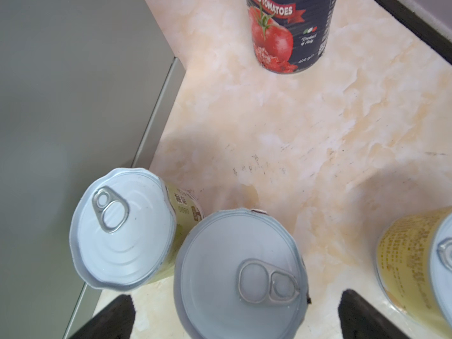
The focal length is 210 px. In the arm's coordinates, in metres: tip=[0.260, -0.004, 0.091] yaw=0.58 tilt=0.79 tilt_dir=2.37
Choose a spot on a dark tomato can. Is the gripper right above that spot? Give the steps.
Dark tomato can: at (289, 25)
Where the gripper would land: (240, 295)
Gap right in the image: about 0.040 m
Gap up in the image: about 0.174 m
Image right, in the arm's axes = (cos(yaw), sin(yaw)) = (cos(0.58), sin(0.58)) = (0.836, 0.548)
Image up, in the arm's axes = (-sin(yaw), cos(yaw)) = (-0.548, 0.836)
Move = gap right * image right + gap up * image up = 0.040 * (0.836, 0.548) + 0.174 * (-0.548, 0.836) = (-0.062, 0.167) m
Target = tip + move = (0.260, -0.004) + (-0.062, 0.167) = (0.198, 0.163) m
Length of the move = sqrt((-0.062)^2 + 0.167^2) = 0.178 m
Lined up (within 0.02 m)? 0.178 >= 0.02, so no
